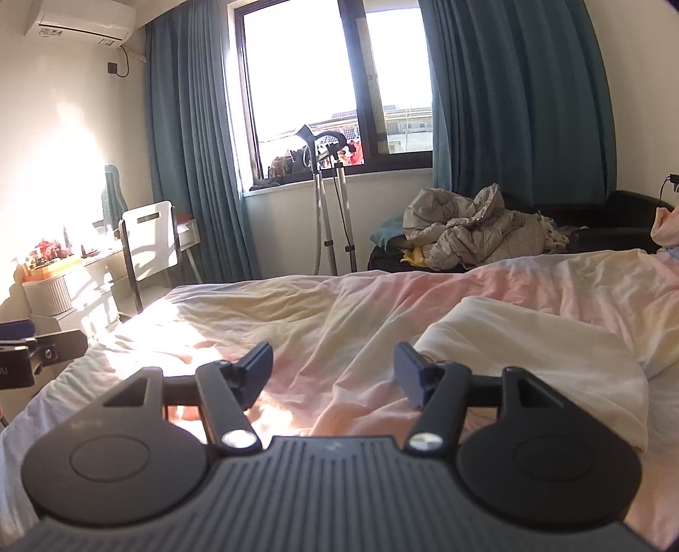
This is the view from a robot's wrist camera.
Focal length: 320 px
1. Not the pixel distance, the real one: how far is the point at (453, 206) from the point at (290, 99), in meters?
1.292 m
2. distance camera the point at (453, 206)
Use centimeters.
142.4 cm
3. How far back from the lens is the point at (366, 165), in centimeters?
181.3 cm
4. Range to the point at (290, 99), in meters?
1.883 m
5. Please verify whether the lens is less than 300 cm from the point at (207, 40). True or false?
true
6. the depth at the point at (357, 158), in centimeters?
188.7 cm
